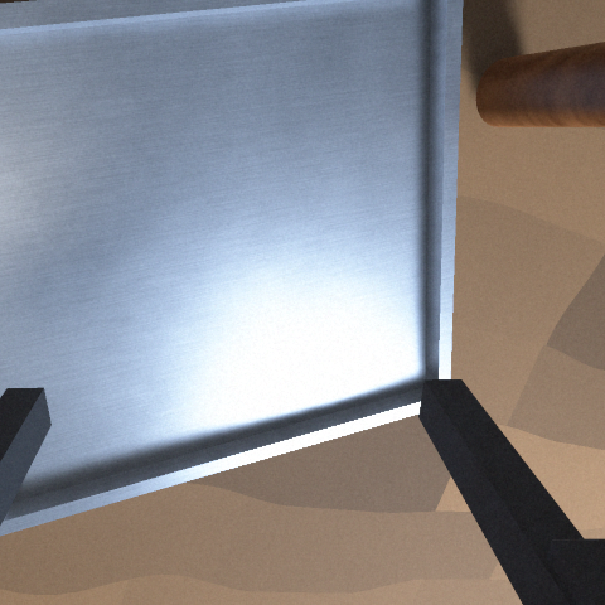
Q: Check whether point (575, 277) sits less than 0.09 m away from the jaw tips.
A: No.
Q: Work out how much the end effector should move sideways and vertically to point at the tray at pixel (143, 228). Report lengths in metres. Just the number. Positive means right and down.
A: [-0.030, -0.018]
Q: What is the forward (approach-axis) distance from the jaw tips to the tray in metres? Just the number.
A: 0.074
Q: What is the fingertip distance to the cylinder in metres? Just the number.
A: 0.143
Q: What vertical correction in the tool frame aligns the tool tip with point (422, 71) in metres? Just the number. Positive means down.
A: -0.067
